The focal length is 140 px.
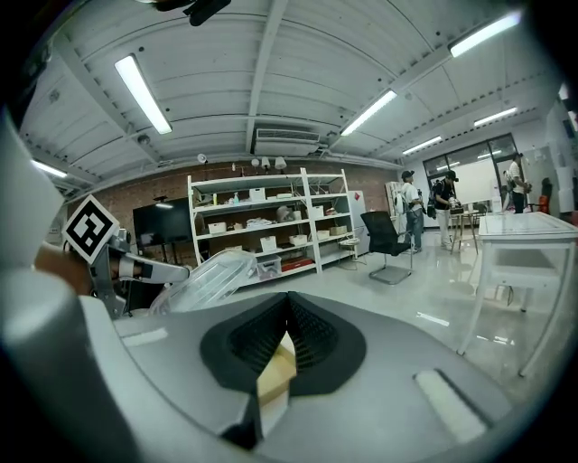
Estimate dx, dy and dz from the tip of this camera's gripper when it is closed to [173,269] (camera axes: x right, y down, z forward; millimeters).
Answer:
(-154, 9, 44)

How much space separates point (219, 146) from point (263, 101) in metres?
1.298

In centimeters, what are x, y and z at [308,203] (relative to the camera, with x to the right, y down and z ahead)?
(31.8, -39.0, 233.4)

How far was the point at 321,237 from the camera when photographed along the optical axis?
2375 millimetres

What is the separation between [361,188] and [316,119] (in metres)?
2.240

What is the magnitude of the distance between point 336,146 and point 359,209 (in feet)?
5.592

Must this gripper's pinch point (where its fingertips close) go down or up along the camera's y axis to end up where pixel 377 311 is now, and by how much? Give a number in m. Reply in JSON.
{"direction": "down", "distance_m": 0.767}

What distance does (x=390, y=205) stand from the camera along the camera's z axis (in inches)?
145.31

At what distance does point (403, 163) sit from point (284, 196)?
4.686m

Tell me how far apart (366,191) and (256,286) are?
3.650 metres

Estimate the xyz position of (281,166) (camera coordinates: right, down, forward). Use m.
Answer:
(-0.154, -1.029, 2.288)

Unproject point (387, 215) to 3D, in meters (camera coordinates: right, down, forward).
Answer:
(1.122, -0.112, 1.372)

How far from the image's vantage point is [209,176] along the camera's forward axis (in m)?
2.360

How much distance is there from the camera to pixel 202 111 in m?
1.429

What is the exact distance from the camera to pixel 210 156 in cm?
221.7

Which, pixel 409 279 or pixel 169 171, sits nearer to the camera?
pixel 409 279

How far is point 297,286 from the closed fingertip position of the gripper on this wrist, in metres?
2.021

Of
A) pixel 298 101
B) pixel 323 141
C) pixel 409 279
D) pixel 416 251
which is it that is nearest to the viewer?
pixel 409 279

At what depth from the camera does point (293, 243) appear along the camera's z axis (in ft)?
7.361

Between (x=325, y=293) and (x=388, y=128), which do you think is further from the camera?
(x=388, y=128)

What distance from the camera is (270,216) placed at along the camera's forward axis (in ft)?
8.746

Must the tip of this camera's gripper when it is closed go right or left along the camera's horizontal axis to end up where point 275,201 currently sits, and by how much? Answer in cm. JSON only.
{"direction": "left", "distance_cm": 22.1}

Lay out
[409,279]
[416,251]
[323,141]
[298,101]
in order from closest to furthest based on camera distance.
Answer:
1. [409,279]
2. [298,101]
3. [416,251]
4. [323,141]

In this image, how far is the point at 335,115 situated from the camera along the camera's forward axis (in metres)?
2.004

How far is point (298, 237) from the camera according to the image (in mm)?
2295

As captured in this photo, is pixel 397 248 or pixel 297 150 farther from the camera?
pixel 297 150

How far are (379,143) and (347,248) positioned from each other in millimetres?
2935
